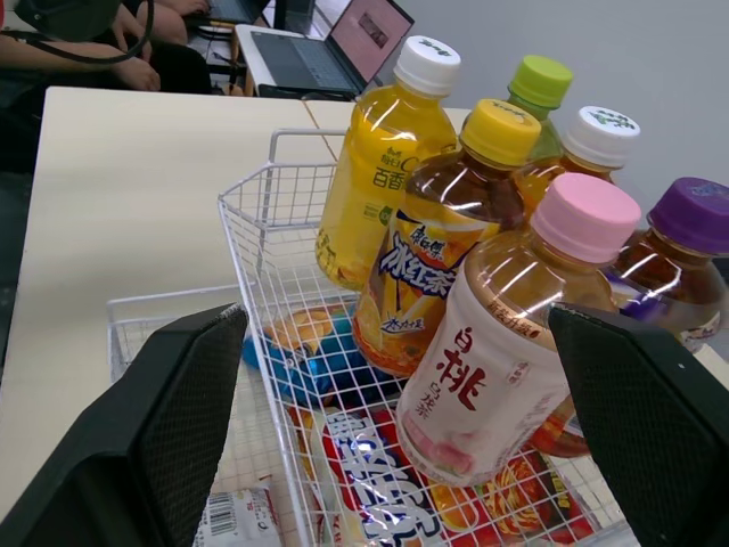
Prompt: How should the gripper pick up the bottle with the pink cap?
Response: Close the fingers gently around its sides and lift it straight up so it clears the neighboring bottles.

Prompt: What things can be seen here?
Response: Bottled drinks, wire baskets, packaged snacks, laptops, a table, people

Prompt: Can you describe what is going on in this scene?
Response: Several bottled drinks with colorful caps stand in a white wire basket on a pale table, with packaged snacks beneath them. Two black gripper fingers reach in from the lower edges of the view. In the background there are laptops and people sitting down.

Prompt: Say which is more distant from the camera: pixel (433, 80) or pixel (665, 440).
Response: Pixel (433, 80)

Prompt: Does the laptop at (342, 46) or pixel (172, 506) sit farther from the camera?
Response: The laptop at (342, 46)

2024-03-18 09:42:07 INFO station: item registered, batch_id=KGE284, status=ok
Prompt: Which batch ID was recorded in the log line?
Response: KGE284

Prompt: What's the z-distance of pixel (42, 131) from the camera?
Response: ~59.3cm

